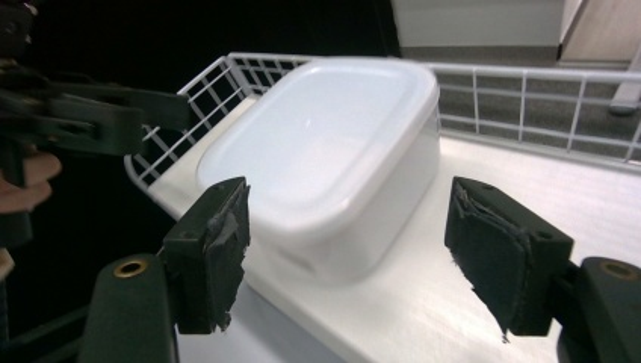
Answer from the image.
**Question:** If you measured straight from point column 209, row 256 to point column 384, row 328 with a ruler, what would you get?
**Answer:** 31.1 cm

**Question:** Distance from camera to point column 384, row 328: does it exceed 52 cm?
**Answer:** no

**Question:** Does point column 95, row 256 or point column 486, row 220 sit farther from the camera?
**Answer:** point column 95, row 256

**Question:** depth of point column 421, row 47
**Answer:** 198.2 cm

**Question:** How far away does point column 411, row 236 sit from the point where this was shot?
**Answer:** 39.3 cm

